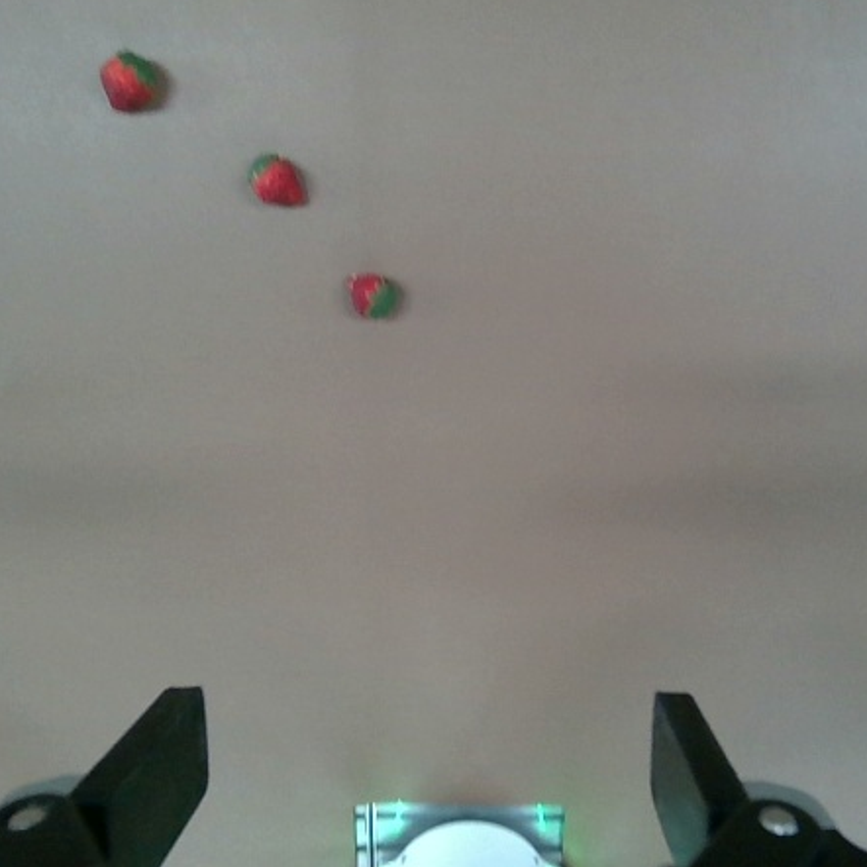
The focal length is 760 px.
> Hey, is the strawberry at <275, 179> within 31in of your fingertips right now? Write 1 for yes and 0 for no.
1
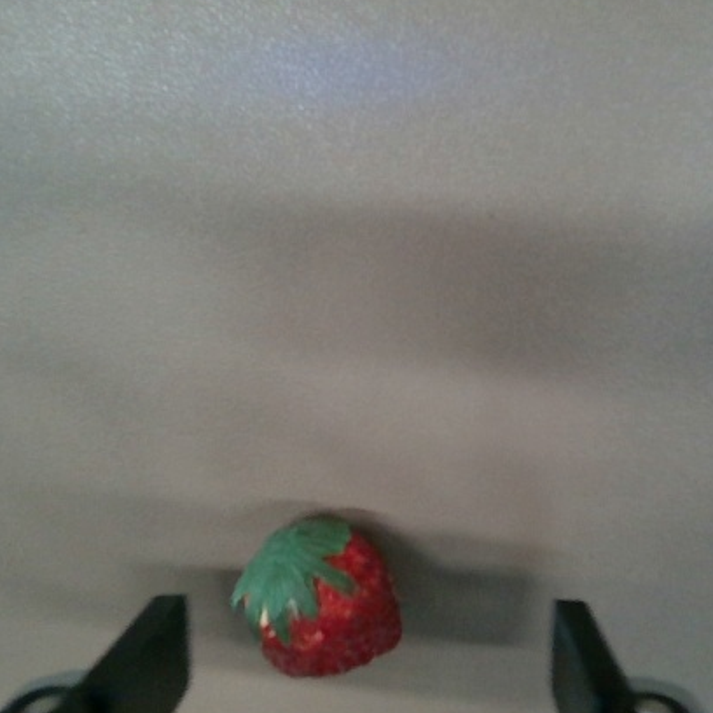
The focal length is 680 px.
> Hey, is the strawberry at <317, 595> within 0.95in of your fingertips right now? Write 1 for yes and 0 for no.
0
